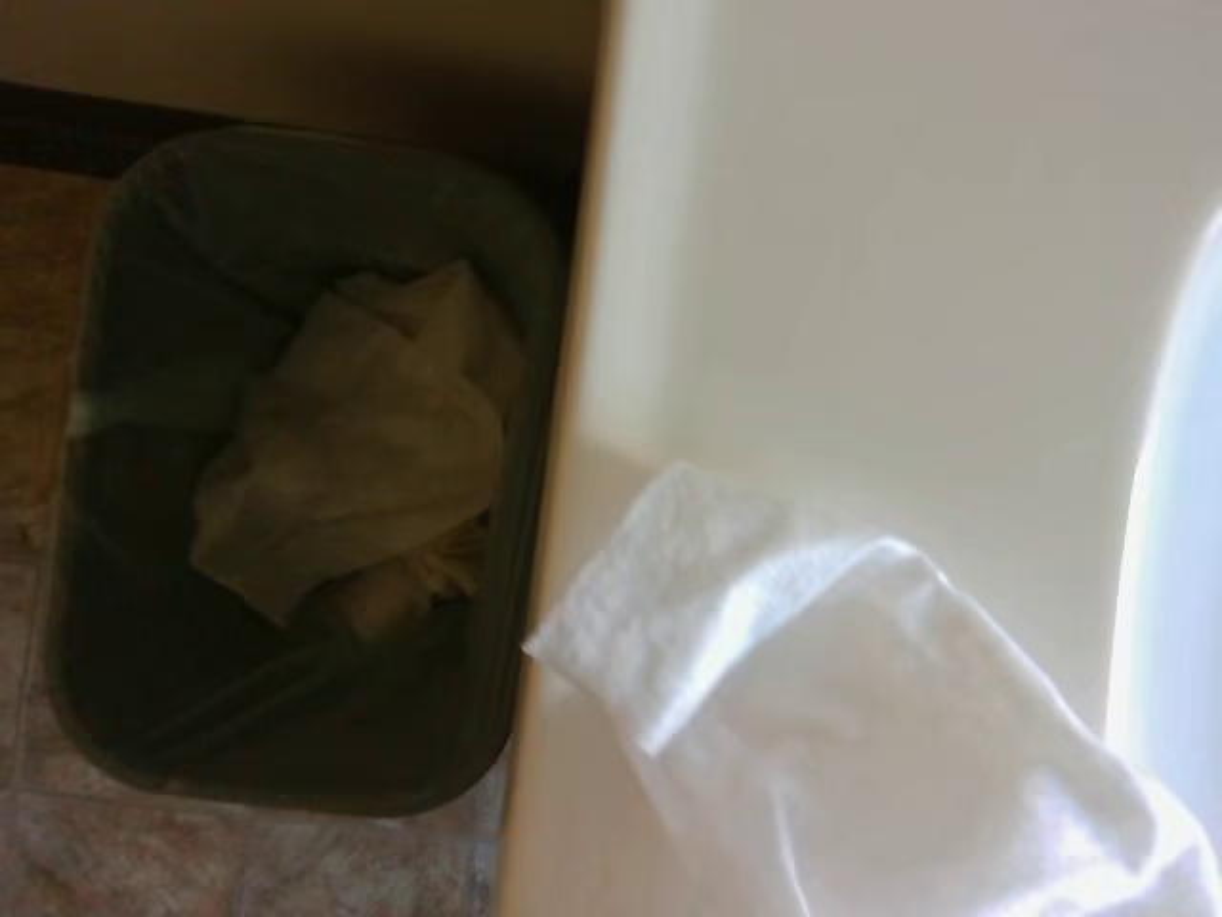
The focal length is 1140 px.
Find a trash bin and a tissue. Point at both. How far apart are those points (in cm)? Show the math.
Trash bin: pixel (289, 461), depth ≈ 75.7 cm
Tissue: pixel (860, 726), depth ≈ 20.0 cm
Offset across the image ≈ 26.8 cm
Depth offset = 75.7 − 20.0 = 55.7 cm
Distance = √(offset across the image² + depth offset²) = √(26.8² + 55.7²) = 61.8 cm
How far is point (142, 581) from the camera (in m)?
0.697
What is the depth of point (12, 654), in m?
1.005
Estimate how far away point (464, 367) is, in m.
0.809
